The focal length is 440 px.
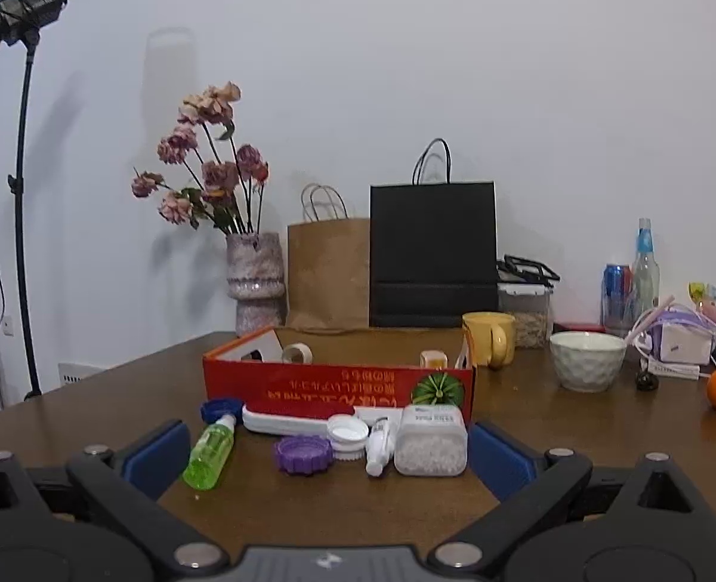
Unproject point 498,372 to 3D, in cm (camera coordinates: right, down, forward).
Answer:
(22.8, 12.8, 68.4)

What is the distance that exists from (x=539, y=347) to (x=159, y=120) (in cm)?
115.6

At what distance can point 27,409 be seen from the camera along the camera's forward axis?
0.499 metres

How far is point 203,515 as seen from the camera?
299 mm

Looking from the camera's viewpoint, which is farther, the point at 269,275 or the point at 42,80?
the point at 42,80

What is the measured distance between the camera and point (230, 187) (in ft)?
2.910

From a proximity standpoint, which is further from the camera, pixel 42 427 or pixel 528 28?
pixel 528 28

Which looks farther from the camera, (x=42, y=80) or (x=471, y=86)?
(x=42, y=80)

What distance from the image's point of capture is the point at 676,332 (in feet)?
1.909

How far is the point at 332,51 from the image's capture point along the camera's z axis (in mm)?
983

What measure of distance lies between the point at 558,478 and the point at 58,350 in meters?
1.717

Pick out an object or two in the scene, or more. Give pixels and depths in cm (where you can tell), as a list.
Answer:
- tape roll [297, 353]
- red box [339, 388]: 49.6 cm
- small cube [434, 359]

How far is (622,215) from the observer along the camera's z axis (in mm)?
845

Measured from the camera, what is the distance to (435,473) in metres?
0.364

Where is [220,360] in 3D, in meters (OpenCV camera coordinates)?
(-0.169, 0.085, 0.523)

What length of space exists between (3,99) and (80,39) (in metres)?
0.576

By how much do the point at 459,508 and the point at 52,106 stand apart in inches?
69.51

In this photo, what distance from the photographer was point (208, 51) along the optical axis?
1073 mm
